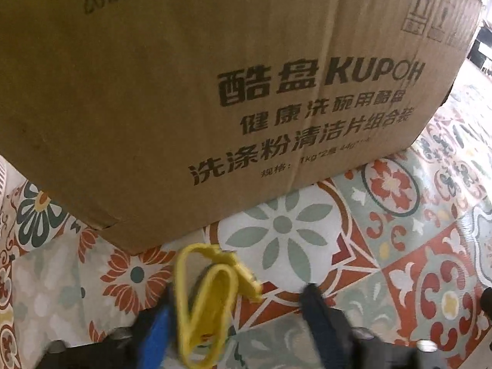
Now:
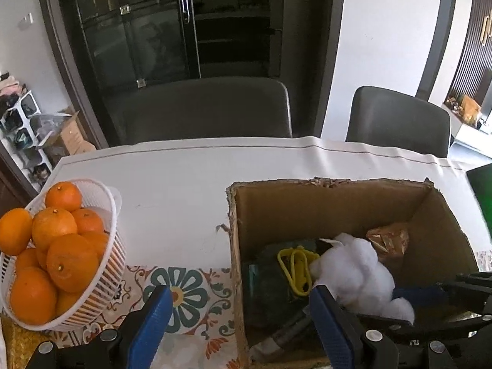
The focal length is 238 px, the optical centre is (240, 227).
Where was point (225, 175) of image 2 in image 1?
hidden
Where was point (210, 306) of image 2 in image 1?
hidden
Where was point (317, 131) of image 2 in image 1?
hidden
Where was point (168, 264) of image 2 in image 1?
hidden
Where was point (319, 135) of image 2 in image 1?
hidden
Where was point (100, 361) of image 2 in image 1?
on the gripper
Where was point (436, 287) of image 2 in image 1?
moved
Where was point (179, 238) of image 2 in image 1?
hidden
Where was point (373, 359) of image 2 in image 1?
on the gripper
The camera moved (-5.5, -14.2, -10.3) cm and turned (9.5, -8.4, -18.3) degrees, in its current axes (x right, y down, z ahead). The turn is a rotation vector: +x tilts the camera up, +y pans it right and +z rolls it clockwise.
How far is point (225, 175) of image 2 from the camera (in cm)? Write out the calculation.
Match in image 1: hidden, so can't triangulate
Estimated depth ≈ 41.5 cm
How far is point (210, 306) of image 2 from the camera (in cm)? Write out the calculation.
Match in image 1: hidden, so can't triangulate
Estimated depth ≈ 28.8 cm
